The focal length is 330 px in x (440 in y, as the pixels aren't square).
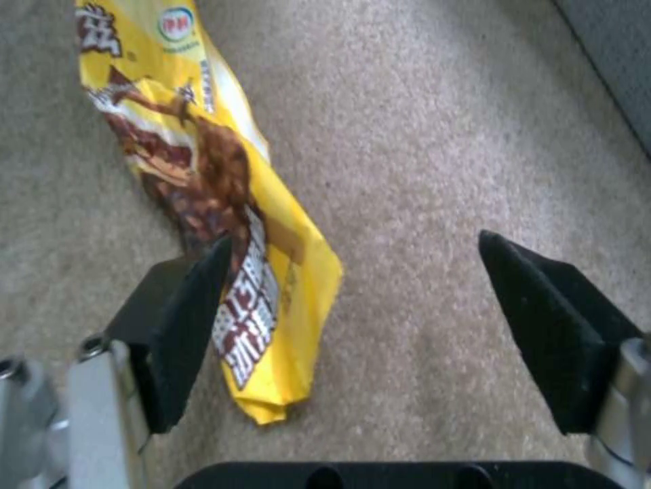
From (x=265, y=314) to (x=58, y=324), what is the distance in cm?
10.0

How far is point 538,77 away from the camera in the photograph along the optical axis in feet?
0.867

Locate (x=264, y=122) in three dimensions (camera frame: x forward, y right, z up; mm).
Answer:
(213, -40, 59)

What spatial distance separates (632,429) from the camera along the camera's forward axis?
0.071 m

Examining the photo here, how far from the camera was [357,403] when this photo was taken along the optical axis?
0.158m

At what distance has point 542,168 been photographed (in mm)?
228

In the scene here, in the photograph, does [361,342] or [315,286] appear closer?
[315,286]

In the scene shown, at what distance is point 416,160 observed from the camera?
0.216 metres

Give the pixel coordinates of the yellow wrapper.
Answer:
(224,223)

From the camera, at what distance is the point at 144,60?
0.611ft

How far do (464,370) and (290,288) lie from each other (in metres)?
0.103

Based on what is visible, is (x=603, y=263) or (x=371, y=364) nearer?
(x=371, y=364)

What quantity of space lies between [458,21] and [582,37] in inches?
4.21

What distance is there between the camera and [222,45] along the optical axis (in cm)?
23.4

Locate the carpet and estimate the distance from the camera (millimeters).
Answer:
(420,136), 225 millimeters

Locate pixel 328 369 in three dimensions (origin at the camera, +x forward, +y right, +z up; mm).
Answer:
(162, 1, -46)

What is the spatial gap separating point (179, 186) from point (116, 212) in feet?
0.153

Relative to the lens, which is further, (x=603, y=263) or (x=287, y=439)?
(x=603, y=263)

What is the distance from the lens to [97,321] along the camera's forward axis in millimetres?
155
